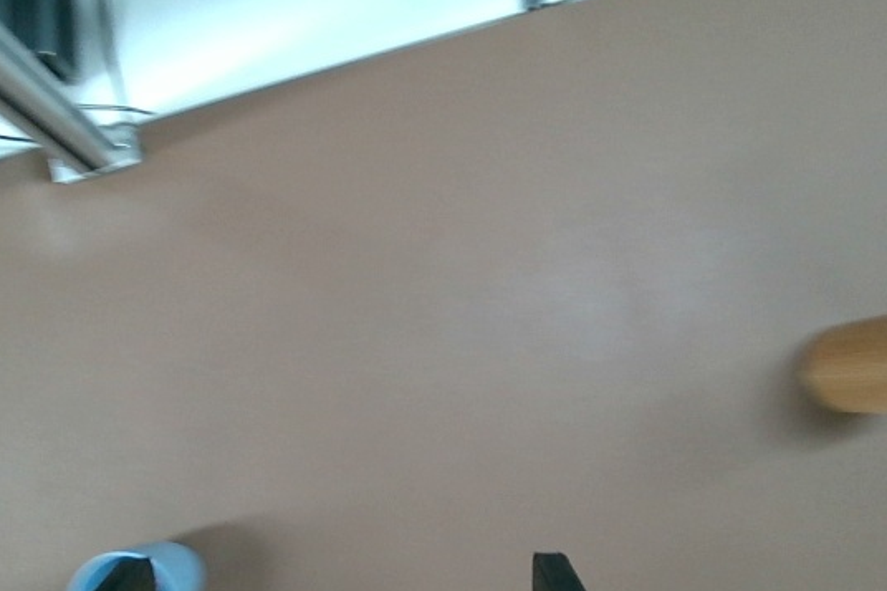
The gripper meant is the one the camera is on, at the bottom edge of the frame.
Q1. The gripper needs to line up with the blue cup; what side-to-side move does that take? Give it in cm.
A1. left: 14.8 centimeters

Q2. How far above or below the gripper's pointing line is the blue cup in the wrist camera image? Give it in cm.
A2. down: 17.3 centimeters

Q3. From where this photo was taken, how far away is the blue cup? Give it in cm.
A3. 49.9 centimeters

